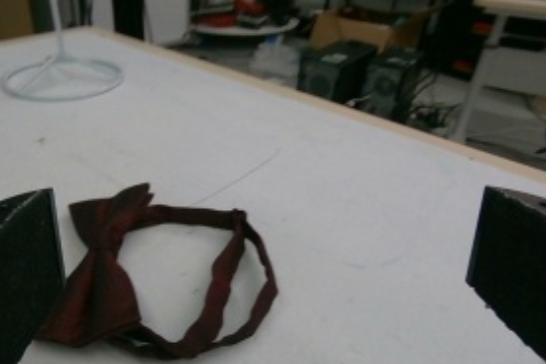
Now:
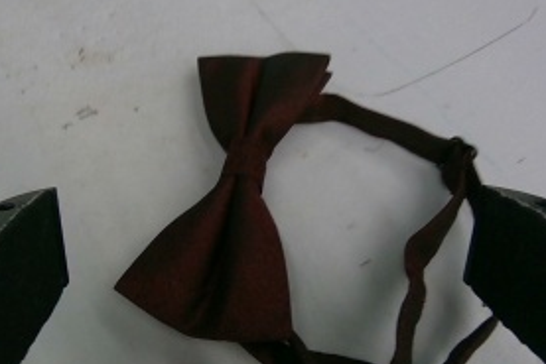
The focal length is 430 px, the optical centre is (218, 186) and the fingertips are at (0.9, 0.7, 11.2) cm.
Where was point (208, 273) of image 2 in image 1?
[85, 308]
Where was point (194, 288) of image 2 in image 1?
[76, 315]
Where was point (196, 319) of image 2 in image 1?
[78, 332]
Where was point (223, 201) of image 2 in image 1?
[90, 264]
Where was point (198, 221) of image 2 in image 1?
[73, 277]
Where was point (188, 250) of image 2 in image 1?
[71, 295]
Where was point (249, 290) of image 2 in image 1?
[110, 302]
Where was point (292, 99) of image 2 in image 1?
[129, 208]
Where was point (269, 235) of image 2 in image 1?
[119, 273]
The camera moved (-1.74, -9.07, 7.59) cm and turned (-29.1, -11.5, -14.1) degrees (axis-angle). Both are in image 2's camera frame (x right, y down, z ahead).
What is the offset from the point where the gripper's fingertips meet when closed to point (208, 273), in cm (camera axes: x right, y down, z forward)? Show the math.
In image 1: (85, 308)
Lens distortion: small
Without the rotation = (85, 308) rotated by (29.1, 11.5, 14.1) degrees = (178, 61)
Disparity in y = 61 - 273 = -212 px
Pixels from centre = 61 - 186 = -125 px
Depth = (focal length * move down - pixels from centre * move ahead) / disparity = (430 * (-9.07) - (-125) * 7.59) / (-212) = (-3900.1 - (-948.75)) / (-212) = -2951.35 / (-212) = 13.9 cm
Right of the camera = (x - centre x) * depth / focal length = (208 - 218) * 13.9 / 430 = -0.3 cm
Down from the camera = (y - centre y) * depth / focal length = (273 - 186) * 13.9 / 430 = 2.8 cm
From the fingertips = (right, down, depth) - fingertips = (-0.3, 2.8, 13.9) - (0.9, 0.7, 11.2) = (-1.2, 2.1, 2.7) cm
Is that point where the fingertips would close? no
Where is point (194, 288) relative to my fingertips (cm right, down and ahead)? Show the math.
In image 1: (76, 315)
Lens distortion: small
Without the rotation = (76, 315) rotated by (29.1, 11.5, 14.1) degrees = (169, 66)
Disparity in y = 66 - 288 = -222 px
Pixels from centre = 66 - 186 = -120 px
Depth = (focal length * move down - pixels from centre * move ahead) / disparity = (430 * (-9.07) - (-120) * 7.59) / (-222) = (-3900.1 - (-910.8)) / (-222) = -2989.3 / (-222) = 13.5 cm
Right of the camera = (x - centre x) * depth / focal length = (194 - 218) * 13.5 / 430 = -0.8 cm
Down from the camera = (y - centre y) * depth / focal length = (288 - 186) * 13.5 / 430 = 3.2 cm
From the fingertips = (right, down, depth) - fingertips = (-0.8, 3.2, 13.5) - (0.9, 0.7, 11.2) = (-1.7, 2.5, 2.3) cm
Is that point where the fingertips would close? no
